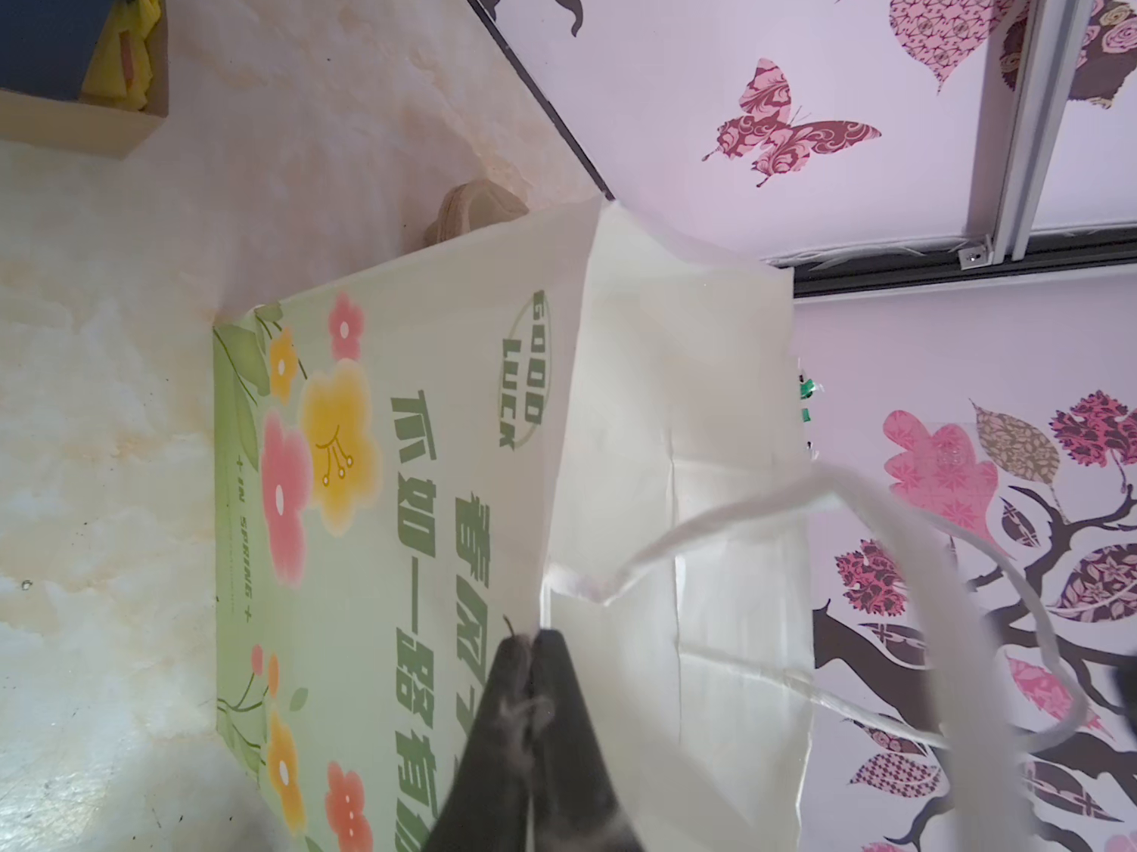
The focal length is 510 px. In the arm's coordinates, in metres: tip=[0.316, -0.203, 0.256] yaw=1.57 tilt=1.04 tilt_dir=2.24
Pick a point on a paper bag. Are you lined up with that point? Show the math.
Paper bag: at (395, 519)
Going straight down, the gripper lands at: (100, 527)
Error right in the image ≈ 0.021 m
Error up in the image ≈ 0.017 m
Image right, in the arm's axes = (cos(yaw), sin(yaw)) = (cos(1.57), sin(1.57)) = (0.001, 1.000)
Image up, in the arm's axes = (-sin(yaw), cos(yaw)) = (-1.000, 0.001)
Move = error right × image right + error up × image up = 0.021 × (0.001, 1.000) + 0.017 × (-1.000, 0.001) = (-0.017, 0.021) m
New position = tip + move = (0.316, -0.203) + (-0.017, 0.021) = (0.299, -0.182) m
Distance to move = √((-0.017)² + 0.021²) = 0.027 m
Lined up (within 0.02 m)? 0.027 ≥ 0.02, so no
